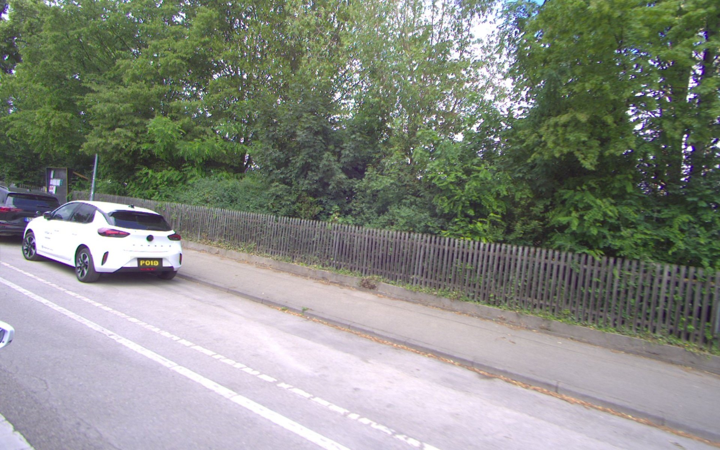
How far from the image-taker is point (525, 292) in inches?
285

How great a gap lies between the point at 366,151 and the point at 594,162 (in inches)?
264

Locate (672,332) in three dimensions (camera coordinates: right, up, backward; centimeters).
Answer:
(524, -158, -623)

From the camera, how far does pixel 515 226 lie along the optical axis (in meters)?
7.86

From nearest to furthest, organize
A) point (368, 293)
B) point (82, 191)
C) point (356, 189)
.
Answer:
1. point (368, 293)
2. point (356, 189)
3. point (82, 191)

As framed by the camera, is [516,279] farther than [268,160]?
No

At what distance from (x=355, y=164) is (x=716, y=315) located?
28.9ft

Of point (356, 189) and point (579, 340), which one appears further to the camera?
point (356, 189)

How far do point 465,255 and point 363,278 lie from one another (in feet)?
8.27

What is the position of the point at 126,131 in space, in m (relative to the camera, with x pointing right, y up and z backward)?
(-8.99, 3.81, -14.16)

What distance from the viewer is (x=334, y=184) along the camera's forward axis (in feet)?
33.2

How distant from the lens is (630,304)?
247 inches

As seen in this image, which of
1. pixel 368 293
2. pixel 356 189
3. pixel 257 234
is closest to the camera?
pixel 368 293

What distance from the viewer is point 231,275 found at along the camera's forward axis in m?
9.05

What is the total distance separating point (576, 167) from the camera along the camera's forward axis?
7866mm

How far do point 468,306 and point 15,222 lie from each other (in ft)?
37.6

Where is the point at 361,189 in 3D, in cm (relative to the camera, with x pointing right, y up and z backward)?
(-1, 114, -969)

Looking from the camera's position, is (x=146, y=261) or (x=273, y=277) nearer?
(x=146, y=261)

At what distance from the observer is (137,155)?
15288 mm

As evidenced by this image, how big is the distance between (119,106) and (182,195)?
4.31m

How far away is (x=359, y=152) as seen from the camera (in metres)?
10.9

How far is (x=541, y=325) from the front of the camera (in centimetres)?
686

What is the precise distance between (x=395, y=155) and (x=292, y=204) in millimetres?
3283
